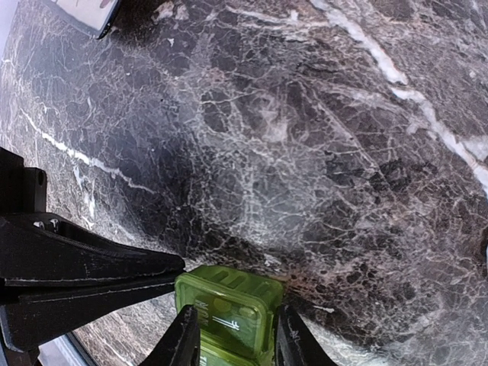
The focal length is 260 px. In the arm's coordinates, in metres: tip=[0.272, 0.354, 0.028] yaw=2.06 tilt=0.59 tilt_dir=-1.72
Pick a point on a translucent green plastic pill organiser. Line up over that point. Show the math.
Translucent green plastic pill organiser: at (236, 303)
Spot straight below the gripper: (237, 316)
Gap right in the picture ≈ 0.004 m
Gap up in the picture ≈ 0.012 m
Picture right, in the arm's axes = (cos(yaw), sin(yaw)) = (cos(2.06), sin(2.06)) = (-0.470, 0.883)
Picture up, in the arm's axes = (-sin(yaw), cos(yaw)) = (-0.883, -0.470)
Move = gap right · picture right + gap up · picture up = 0.004 · (-0.470, 0.883) + 0.012 · (-0.883, -0.470) = (-0.012, -0.002) m
Target = tip + move = (0.272, 0.354) + (-0.012, -0.002) = (0.260, 0.352) m
Length of the move = √((-0.012)² + (-0.002)²) = 0.012 m
Lined up already (within 0.02 m)? 0.012 < 0.02, so yes
